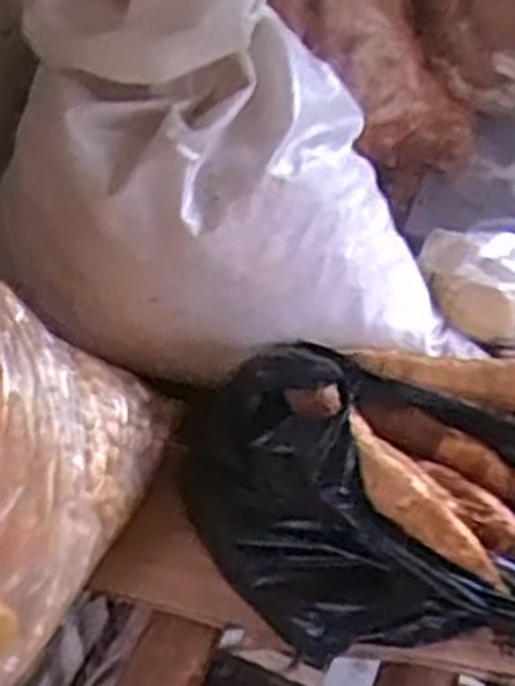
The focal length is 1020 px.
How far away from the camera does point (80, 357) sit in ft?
2.448

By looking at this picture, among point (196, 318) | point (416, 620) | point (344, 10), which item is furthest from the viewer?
point (344, 10)

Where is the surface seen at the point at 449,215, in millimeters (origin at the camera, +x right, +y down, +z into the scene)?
(228, -152, 1236)

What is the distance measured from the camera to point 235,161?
2.625ft

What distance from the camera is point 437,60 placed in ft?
3.937

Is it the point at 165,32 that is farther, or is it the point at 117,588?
the point at 165,32

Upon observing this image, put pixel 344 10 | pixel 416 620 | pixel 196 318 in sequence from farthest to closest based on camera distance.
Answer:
pixel 344 10 → pixel 196 318 → pixel 416 620

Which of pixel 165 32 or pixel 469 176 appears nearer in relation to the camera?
pixel 165 32

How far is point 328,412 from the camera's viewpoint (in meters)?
0.751

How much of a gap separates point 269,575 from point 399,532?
0.318ft

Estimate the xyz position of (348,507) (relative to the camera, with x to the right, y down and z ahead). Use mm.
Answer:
(61, 111, 687)

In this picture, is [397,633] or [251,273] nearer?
[397,633]

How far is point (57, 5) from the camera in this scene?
818mm

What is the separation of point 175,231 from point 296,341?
0.471ft

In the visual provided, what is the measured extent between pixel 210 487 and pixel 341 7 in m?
0.613

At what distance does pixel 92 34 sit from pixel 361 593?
1.584 feet

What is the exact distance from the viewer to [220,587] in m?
0.720

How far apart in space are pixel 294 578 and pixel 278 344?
0.690 ft

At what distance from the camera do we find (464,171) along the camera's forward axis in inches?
46.66

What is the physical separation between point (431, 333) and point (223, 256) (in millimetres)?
217

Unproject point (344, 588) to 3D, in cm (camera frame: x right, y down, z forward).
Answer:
(5.8, 16.3, 67.3)

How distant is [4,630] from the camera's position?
0.561 m

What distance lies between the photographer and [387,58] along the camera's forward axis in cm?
114.2
